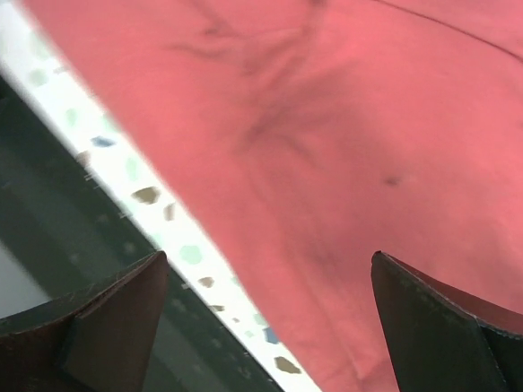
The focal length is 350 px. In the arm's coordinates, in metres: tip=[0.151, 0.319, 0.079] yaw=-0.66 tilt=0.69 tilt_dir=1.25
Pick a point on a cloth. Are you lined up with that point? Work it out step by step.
Cloth: at (327, 132)
Where the gripper would land, going straight down: (300, 222)
Error right in the picture ≈ 0.014 m
Error up in the picture ≈ 0.054 m
Picture right, in the arm's axes = (cos(yaw), sin(yaw)) = (cos(-0.66), sin(-0.66)) = (0.790, -0.613)
Picture up, in the arm's axes = (-sin(yaw), cos(yaw)) = (0.613, 0.790)
Move = error right · picture right + error up · picture up = 0.014 · (0.790, -0.613) + 0.054 · (0.613, 0.790) = (0.044, 0.034) m
New position = tip + move = (0.151, 0.319) + (0.044, 0.034) = (0.195, 0.353) m
Length of the move = √(0.044² + 0.034²) = 0.056 m
Lined up (within 0.02 m)? 0.056 ≥ 0.02, so no
